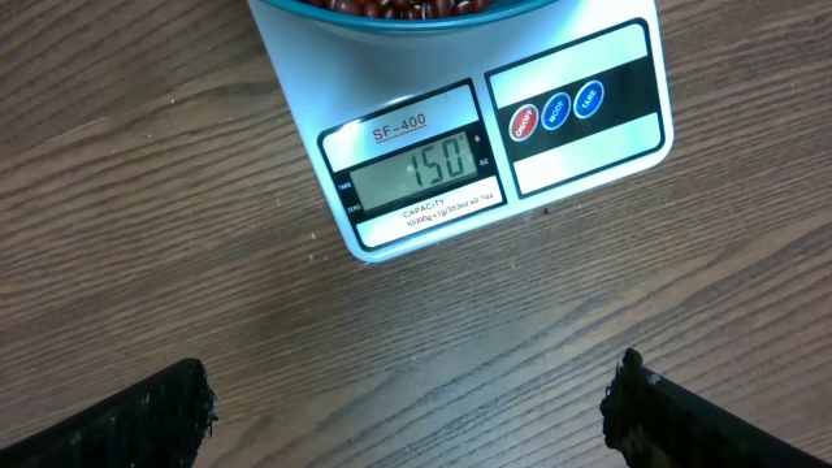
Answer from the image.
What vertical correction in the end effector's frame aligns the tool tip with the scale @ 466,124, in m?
0.036 m up
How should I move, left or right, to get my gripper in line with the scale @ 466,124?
Right
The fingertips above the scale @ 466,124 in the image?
No
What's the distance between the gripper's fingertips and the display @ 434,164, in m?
0.107 m
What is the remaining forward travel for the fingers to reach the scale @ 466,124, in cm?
10.9 cm
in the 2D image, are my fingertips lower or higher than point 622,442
Higher
